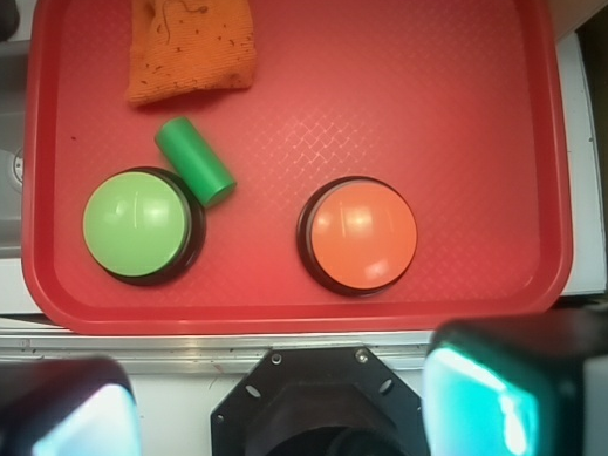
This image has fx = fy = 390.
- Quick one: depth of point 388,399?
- Measured from the camera, point 388,399 is 25.8 cm away.
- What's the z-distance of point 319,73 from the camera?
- From the lens, point 319,73 is about 30.2 cm away.
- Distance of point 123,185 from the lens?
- From the viewpoint of this photo, point 123,185 is 25.4 cm away.
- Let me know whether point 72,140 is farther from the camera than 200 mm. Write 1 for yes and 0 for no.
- 1
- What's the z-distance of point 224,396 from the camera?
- The estimated depth of point 224,396 from the camera is 27.5 cm.
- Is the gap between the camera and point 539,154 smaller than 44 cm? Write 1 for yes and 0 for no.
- 1
